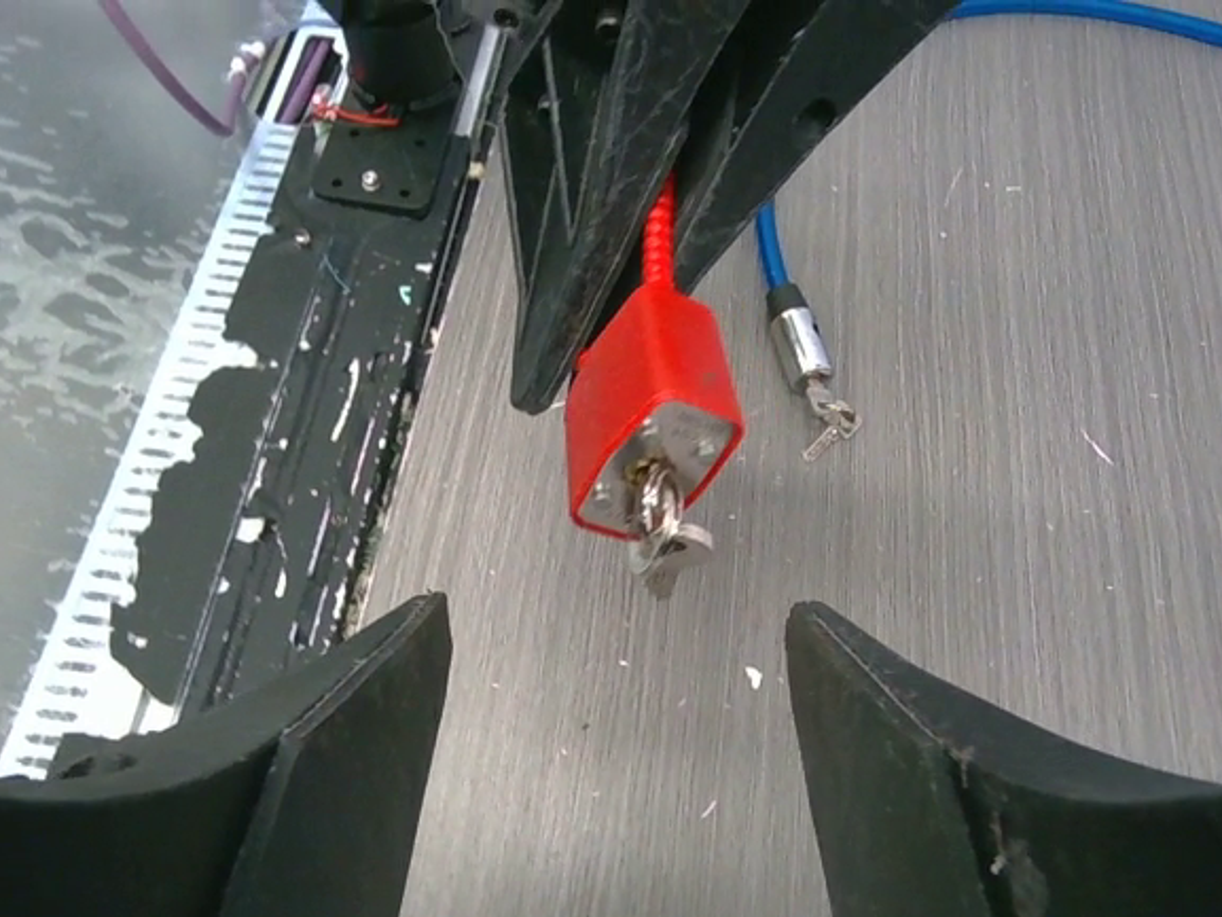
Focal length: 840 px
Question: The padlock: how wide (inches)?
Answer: around 1.6 inches

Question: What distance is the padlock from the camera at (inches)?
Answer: around 4.9 inches

